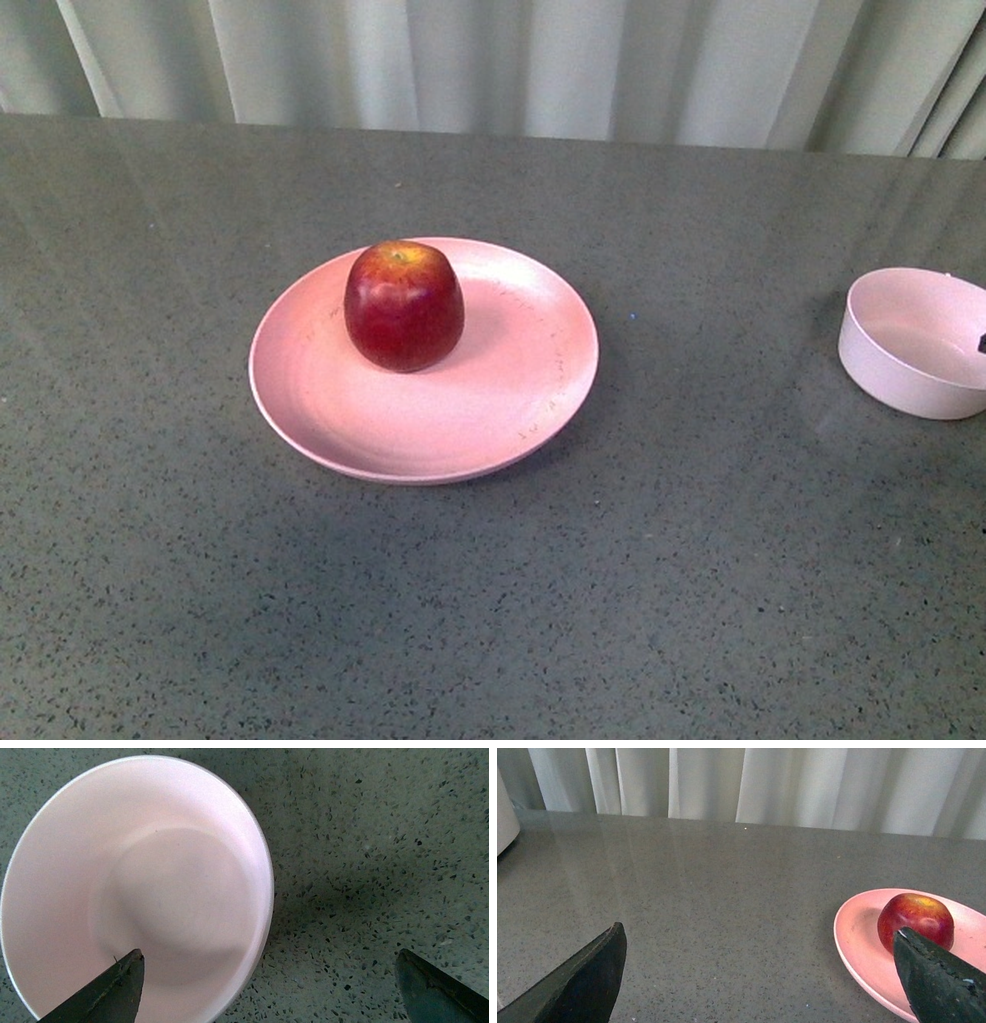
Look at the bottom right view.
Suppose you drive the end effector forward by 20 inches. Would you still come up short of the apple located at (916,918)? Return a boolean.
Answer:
False
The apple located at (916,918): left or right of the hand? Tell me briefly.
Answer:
I'm going with right.
